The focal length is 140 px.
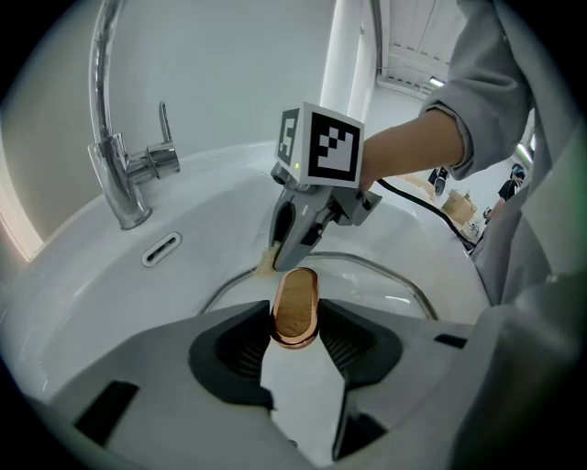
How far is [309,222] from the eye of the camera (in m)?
0.15

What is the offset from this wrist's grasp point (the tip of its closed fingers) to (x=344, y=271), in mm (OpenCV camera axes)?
(97, 22, 161)

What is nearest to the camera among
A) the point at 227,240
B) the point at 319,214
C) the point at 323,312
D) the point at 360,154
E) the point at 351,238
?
the point at 323,312

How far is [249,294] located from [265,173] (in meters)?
0.24

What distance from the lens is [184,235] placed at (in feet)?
0.50

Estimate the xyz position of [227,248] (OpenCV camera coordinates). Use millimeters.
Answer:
(-113, 23, 223)

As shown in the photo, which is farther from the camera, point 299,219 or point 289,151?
point 299,219

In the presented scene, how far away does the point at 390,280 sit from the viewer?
0.25 meters

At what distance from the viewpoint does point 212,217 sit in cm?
18.6

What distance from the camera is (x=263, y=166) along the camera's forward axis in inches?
11.70

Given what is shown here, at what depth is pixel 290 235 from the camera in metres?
0.16

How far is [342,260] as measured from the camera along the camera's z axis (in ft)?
0.95

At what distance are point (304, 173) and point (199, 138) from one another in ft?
1.23

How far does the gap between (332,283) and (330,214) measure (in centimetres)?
15.4

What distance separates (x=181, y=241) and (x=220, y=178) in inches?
5.28

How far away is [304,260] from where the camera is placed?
282 mm

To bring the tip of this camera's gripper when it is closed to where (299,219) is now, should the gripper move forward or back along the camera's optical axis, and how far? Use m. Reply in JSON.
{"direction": "forward", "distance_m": 0.045}

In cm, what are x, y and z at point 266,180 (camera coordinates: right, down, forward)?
(-5.8, -11.5, 27.6)

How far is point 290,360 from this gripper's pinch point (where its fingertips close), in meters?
0.14

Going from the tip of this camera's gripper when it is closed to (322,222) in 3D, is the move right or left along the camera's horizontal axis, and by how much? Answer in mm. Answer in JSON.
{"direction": "right", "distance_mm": 26}

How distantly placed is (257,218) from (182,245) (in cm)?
15.3

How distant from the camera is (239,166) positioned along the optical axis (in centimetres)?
27.6

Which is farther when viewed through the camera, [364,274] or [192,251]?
[364,274]

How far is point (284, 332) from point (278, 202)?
17.0 cm

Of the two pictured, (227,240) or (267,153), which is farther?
(267,153)

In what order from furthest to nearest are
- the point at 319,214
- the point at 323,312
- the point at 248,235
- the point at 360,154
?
the point at 248,235 > the point at 319,214 > the point at 360,154 > the point at 323,312

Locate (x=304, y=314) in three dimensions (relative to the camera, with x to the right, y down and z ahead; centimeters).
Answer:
(0.8, 5.9, 9.4)
